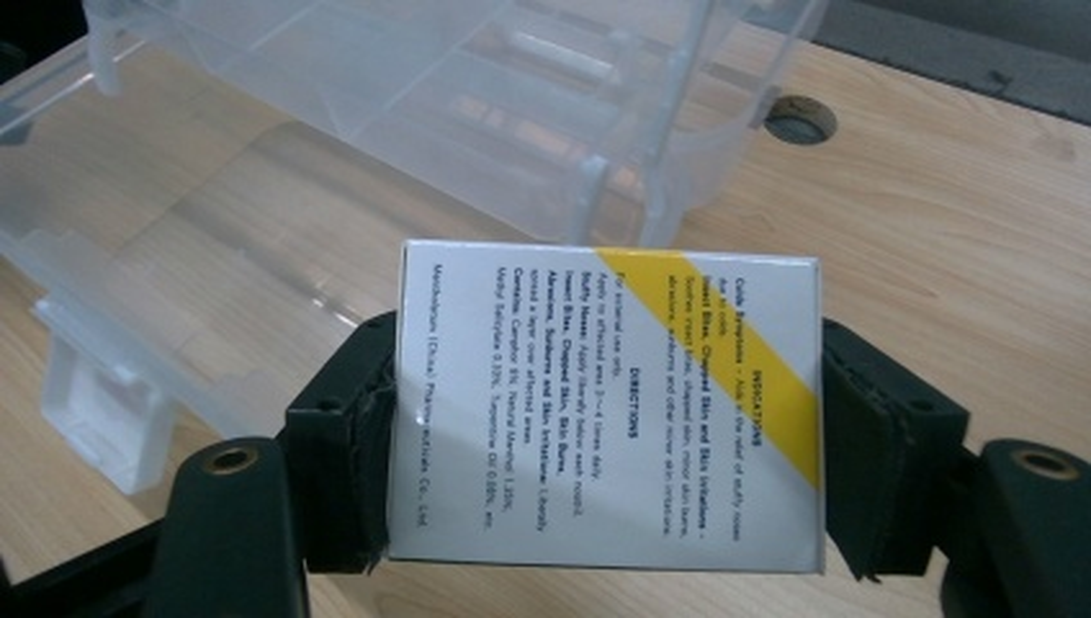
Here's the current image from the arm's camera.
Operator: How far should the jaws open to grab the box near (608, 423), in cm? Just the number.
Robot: 5.7
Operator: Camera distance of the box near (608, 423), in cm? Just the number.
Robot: 7.5
